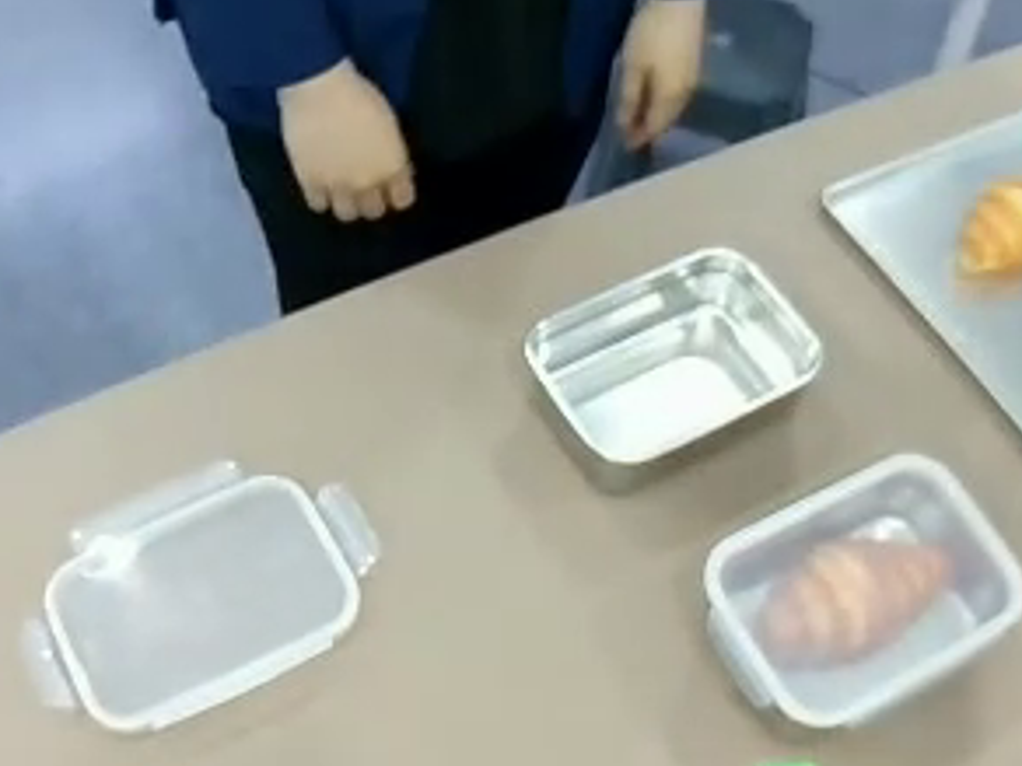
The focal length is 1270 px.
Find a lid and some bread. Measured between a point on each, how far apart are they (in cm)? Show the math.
Lid: pixel (215, 582), depth ≈ 80.3 cm
Bread: pixel (852, 596), depth ≈ 74.5 cm
Gap across the image ≈ 39.6 cm
Depth gap = 80.3 - 74.5 = 5.8 cm
Straight-line distance = sqrt(gap across the image^2 + depth gap^2) = sqrt(39.6^2 + 5.8^2) = 40.0 cm
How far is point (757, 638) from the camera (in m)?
0.767
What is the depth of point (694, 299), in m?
0.897
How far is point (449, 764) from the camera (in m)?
0.738
